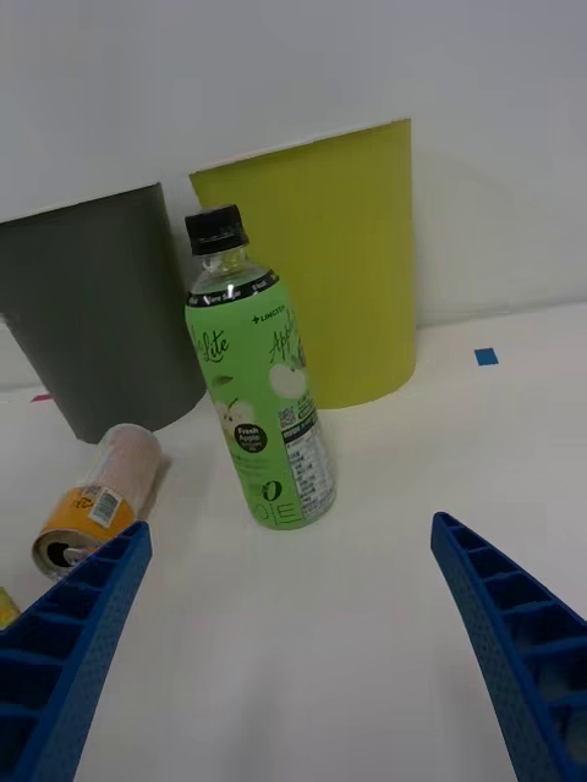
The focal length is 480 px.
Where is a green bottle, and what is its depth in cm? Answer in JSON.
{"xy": [256, 390], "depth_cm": 27.3}
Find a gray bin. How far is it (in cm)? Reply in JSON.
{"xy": [97, 312], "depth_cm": 42.4}
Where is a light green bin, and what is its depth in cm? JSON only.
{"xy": [321, 264], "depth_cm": 38.0}
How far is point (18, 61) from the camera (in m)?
0.488
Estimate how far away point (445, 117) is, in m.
0.473
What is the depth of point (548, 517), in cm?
28.9
